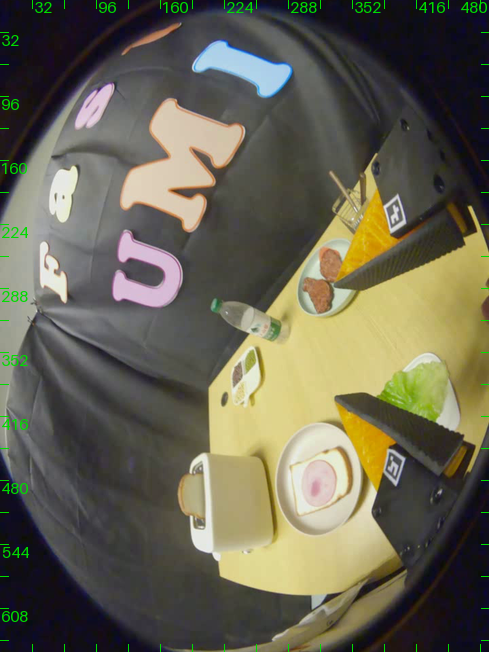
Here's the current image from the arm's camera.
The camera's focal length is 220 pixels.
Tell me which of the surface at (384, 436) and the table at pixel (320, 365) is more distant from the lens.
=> the table at pixel (320, 365)
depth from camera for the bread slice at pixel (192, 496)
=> about 0.327 m
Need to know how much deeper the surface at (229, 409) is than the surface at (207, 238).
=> about 0.125 m
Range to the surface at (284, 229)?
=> about 0.634 m
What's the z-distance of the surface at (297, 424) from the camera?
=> about 0.432 m
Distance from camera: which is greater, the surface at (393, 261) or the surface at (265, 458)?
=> the surface at (265, 458)
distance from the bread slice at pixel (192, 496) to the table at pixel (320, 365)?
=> about 0.404 m
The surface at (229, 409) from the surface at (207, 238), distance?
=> about 0.570 m
